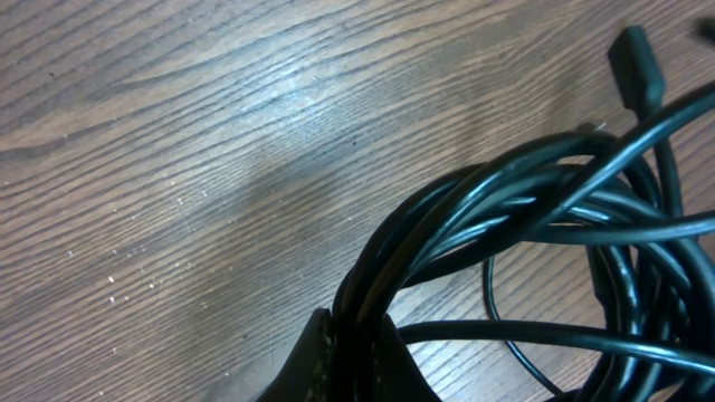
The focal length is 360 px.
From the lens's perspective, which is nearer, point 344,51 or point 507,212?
point 507,212

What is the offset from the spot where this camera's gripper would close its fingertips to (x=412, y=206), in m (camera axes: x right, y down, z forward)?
(0.015, -0.033, 0.002)

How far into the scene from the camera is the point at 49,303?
18.2 centimetres

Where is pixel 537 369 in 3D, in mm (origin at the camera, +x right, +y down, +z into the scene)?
(121, 113, 243)

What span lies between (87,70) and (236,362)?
0.17 metres

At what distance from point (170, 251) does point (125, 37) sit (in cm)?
11.0

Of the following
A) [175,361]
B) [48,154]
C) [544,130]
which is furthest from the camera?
[544,130]

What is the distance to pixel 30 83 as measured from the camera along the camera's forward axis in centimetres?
17.2

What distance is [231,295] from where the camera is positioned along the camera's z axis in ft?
0.66

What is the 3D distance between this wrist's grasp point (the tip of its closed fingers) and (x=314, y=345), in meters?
0.03

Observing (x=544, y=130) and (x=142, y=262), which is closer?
(x=142, y=262)

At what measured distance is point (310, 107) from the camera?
198 millimetres

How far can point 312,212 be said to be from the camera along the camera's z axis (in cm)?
20.4

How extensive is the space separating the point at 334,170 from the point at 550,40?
156mm

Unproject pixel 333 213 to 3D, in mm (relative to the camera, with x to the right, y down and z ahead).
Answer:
(-14, 7, 206)

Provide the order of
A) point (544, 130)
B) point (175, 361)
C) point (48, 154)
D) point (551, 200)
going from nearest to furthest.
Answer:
1. point (551, 200)
2. point (48, 154)
3. point (175, 361)
4. point (544, 130)

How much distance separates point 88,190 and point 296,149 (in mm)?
106

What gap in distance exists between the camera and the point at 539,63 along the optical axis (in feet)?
0.73

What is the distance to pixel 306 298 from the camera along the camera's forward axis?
8.19 inches

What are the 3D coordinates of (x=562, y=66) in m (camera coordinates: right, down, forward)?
(0.127, -0.084, 0.225)

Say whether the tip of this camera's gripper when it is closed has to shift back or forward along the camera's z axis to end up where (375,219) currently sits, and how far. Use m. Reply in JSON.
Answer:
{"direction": "forward", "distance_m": 0.116}

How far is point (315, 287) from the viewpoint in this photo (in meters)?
0.21

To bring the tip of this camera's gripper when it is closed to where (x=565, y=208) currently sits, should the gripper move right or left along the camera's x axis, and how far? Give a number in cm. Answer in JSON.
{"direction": "right", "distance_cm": 5.0}

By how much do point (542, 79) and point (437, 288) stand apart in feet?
0.47

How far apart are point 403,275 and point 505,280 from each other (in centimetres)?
16.9

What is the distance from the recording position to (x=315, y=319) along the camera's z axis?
0.277 ft
